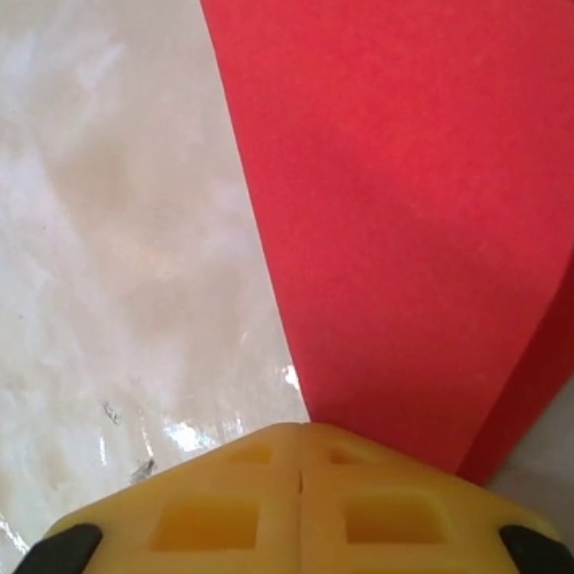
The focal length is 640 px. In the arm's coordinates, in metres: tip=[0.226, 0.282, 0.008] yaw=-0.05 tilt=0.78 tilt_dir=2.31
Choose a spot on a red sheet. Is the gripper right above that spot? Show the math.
Red sheet: at (439, 0)
Spot straight below the gripper: (309, 454)
Gap right in the image ≈ 0.023 m
Gap up in the image ≈ 0.061 m
Image right, in the arm's axes = (cos(yaw), sin(yaw)) = (cos(-0.05), sin(-0.05)) = (0.999, -0.050)
Image up, in the arm's axes = (-sin(yaw), cos(yaw)) = (0.050, 0.999)
Move = gap right × image right + gap up × image up = 0.023 × (0.999, -0.050) + 0.061 × (0.050, 0.999) = (0.026, 0.060) m
Goal = tip + move = (0.226, 0.282) + (0.026, 0.060) = (0.252, 0.342) m
Distance to move = √(0.026² + 0.060²) = 0.065 m
Lined up (within 0.02 m)? 0.065 ≥ 0.02, so no
